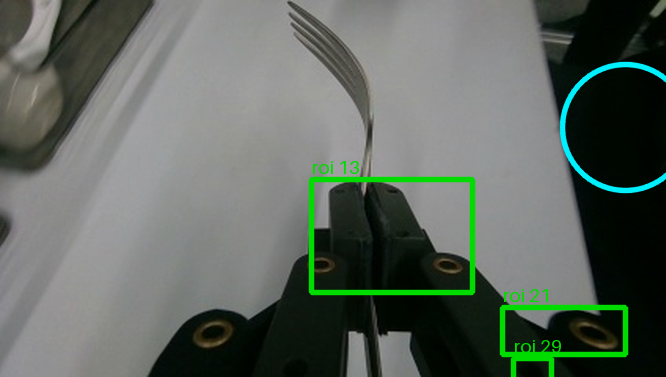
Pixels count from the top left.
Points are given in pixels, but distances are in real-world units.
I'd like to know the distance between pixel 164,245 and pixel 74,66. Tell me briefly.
11.3 cm
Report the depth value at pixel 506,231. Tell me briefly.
15.8 cm.
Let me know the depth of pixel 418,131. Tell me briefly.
Around 18.6 cm.
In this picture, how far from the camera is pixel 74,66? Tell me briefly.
Roughly 18.0 cm from the viewpoint.
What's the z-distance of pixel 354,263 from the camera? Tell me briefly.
Estimated at 7.8 cm.
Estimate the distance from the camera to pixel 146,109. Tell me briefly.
Depth: 19.3 cm.
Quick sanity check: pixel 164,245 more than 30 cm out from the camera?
No
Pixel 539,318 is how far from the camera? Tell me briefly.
The depth is 13.9 cm.
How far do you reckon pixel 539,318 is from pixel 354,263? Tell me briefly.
Close to 10.7 cm.
